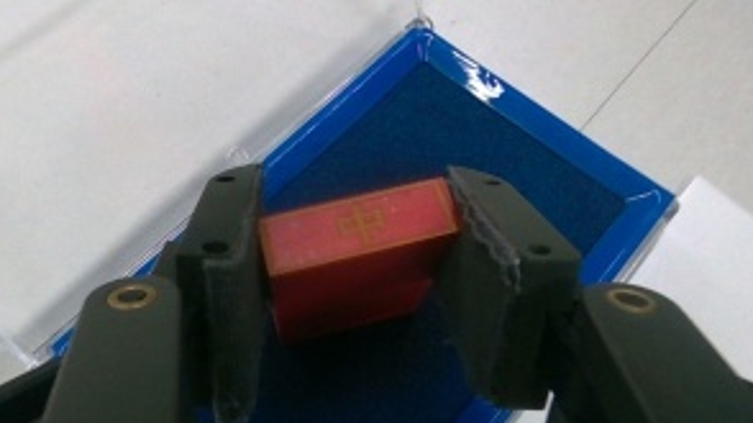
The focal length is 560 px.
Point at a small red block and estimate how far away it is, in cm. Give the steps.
Position in the image: (357, 252)
Endpoints: (271, 280), (455, 237)
Apparent size = sqrt((455 - 271)**2 + (280 - 237)**2) = 189 px
True size ~ 2.9 cm
Depth = focal length * true size / apparent size = 560 * 2.9 / 189 = 8.6 cm
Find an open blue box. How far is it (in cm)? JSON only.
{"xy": [528, 152], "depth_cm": 14.4}
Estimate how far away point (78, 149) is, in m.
0.159
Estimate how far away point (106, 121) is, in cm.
16.3
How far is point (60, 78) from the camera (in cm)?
16.9
